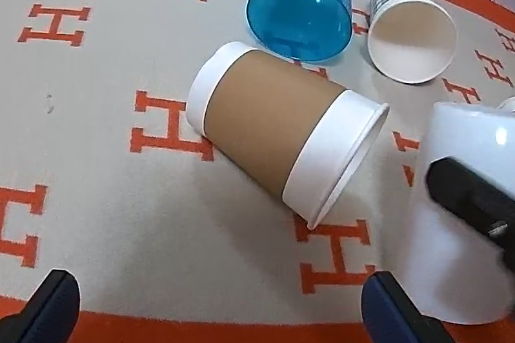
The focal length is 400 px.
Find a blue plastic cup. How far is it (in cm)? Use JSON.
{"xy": [298, 13], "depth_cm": 24.2}
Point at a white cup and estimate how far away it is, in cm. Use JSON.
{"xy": [412, 37], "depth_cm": 26.5}
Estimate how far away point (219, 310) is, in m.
0.171
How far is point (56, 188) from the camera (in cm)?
18.6
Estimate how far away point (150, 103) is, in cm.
22.5
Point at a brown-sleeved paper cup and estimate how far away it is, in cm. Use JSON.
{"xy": [294, 130], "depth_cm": 16.0}
